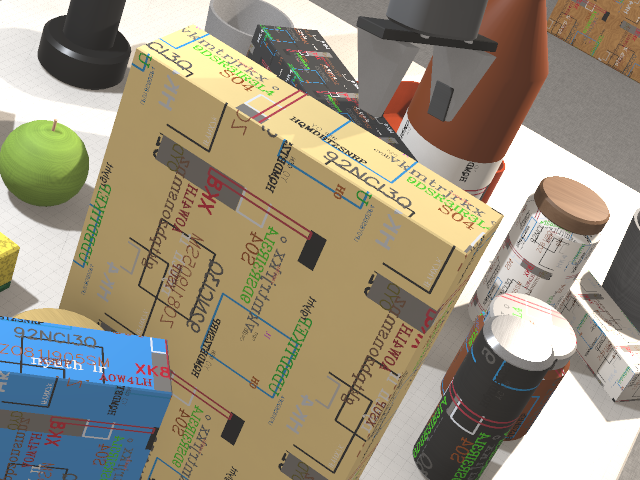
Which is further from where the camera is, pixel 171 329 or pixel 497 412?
pixel 497 412

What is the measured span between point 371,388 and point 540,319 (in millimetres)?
313

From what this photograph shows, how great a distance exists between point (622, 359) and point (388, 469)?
0.265 m

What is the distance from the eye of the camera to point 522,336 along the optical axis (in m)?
0.810

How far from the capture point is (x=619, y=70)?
3432mm

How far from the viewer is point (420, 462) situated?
86.2 centimetres

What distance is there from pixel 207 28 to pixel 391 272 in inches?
22.14

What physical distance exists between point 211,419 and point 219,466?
0.032 meters

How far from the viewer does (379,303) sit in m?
0.604

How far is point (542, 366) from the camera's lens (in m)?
0.795

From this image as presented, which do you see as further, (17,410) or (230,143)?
(230,143)

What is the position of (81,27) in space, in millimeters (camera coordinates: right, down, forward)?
(-220, -196, 1093)

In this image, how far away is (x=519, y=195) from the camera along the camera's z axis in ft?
4.101

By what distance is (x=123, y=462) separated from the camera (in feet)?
1.994

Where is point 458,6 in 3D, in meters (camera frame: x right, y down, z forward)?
(0.076, -0.128, 0.651)

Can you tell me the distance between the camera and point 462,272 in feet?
1.941

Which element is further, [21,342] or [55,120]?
[55,120]
